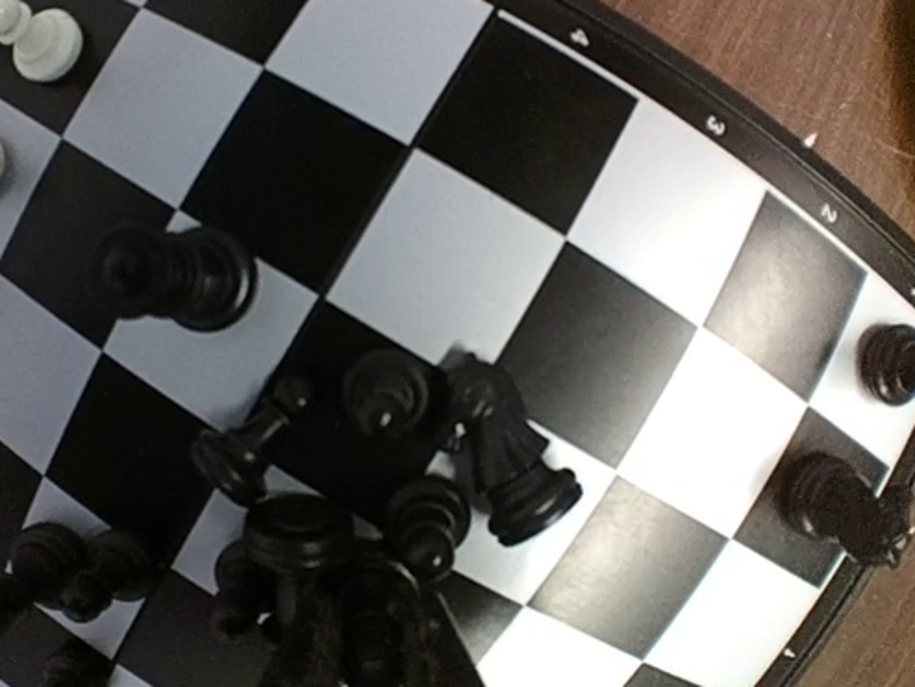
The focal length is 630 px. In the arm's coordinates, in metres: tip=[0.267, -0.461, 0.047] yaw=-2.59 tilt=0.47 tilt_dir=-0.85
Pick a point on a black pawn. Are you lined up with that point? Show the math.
Black pawn: at (191, 278)
Where the gripper would land: (373, 621)
Error right in the image ≈ -0.027 m
Error up in the image ≈ 0.055 m
Image right, in the arm's axes = (cos(yaw), sin(yaw)) = (cos(-2.59), sin(-2.59)) = (-0.852, -0.524)
Image up, in the arm's axes = (-sin(yaw), cos(yaw)) = (0.524, -0.852)
Move = error right * image right + error up * image up = -0.027 * (-0.852, -0.524) + 0.055 * (0.524, -0.852) = (0.052, -0.033) m
Goal = tip + move = (0.267, -0.461) + (0.052, -0.033) = (0.319, -0.494) m
Length of the move = sqrt(0.052^2 + (-0.033)^2) = 0.062 m
Lined up (within 0.02 m)? 0.062 >= 0.02, so no
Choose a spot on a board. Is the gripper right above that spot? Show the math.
Board: at (454, 158)
Where the gripper would land: (373, 621)
Error right in the image ≈ 0.012 m
Error up in the image ≈ 0.079 m
Image right, in the arm's axes = (cos(yaw), sin(yaw)) = (cos(-2.59), sin(-2.59)) = (-0.852, -0.524)
Image up, in the arm's axes = (-sin(yaw), cos(yaw)) = (0.524, -0.852)
Move = error right * image right + error up * image up = 0.012 * (-0.852, -0.524) + 0.079 * (0.524, -0.852) = (0.031, -0.074) m
Goal = tip + move = (0.267, -0.461) + (0.031, -0.074) = (0.298, -0.535) m
Length of the move = sqrt(0.031^2 + (-0.074)^2) = 0.080 m
Lined up (within 0.02 m)? 0.080 >= 0.02, so no
